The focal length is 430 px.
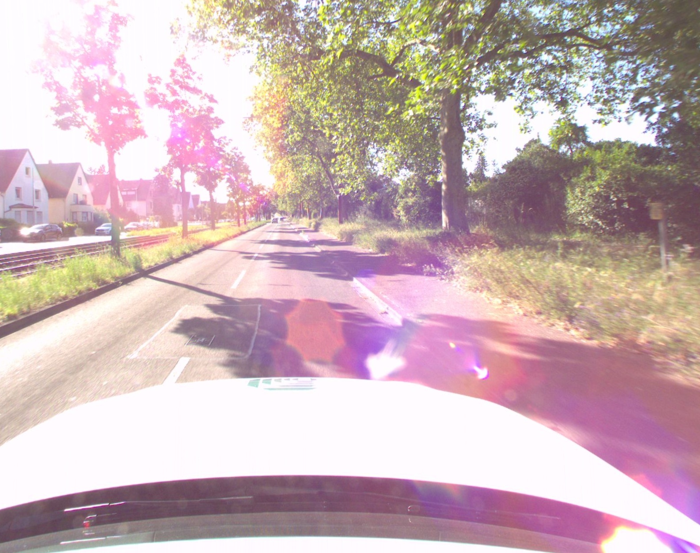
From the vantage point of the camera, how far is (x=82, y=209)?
56.1m

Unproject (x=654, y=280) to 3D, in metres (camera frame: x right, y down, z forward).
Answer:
(3.21, -0.01, 5.34)

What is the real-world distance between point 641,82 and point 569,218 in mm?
10566

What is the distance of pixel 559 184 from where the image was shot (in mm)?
18906

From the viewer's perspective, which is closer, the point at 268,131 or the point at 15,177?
the point at 268,131

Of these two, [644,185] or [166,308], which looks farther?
[644,185]

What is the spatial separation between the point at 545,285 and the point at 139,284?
8.15 m

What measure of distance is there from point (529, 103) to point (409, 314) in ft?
45.9

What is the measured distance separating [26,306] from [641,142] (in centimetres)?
2193

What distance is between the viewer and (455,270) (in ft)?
31.4

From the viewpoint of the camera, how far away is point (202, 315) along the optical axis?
6443 mm

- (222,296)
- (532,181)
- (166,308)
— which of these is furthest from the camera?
(532,181)

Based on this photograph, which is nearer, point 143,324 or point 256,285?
point 143,324

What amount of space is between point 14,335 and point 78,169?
65.3 meters

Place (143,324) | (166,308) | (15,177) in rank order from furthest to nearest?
(15,177), (166,308), (143,324)

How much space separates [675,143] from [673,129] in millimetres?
5949

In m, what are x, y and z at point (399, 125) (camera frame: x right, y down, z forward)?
(1.72, -5.43, 15.48)

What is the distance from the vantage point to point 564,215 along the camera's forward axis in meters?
19.0

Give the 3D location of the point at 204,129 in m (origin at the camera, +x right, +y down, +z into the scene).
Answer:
(-7.28, -7.16, 19.72)

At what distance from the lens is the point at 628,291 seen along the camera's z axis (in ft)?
18.6

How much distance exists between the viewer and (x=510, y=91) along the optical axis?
6021 mm

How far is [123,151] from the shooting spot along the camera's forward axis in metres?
12.1

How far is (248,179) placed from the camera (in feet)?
197
